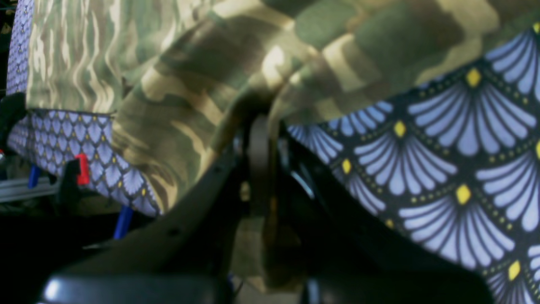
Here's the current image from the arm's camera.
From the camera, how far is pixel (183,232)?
~0.057m.
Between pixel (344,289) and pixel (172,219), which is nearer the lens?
Pixel (344,289).
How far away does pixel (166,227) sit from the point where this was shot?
~0.059m.
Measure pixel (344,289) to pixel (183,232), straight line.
~0.039m.
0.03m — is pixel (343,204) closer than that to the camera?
Nope.
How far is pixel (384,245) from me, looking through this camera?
~0.053m.
